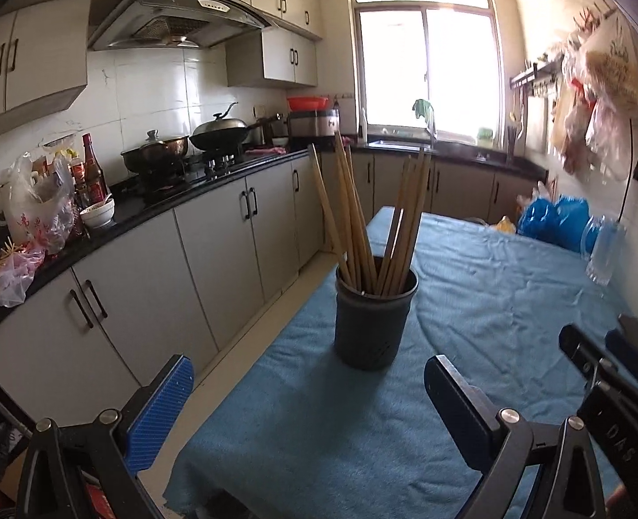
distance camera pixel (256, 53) I'd estimate 1.300 m.
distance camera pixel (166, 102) I'd estimate 1.125 m.
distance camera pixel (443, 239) I'd estimate 0.563 m.
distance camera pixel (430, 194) I'd estimate 1.517 m.
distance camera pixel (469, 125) I'd estimate 1.693 m.
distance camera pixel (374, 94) I'd estimate 1.926 m.
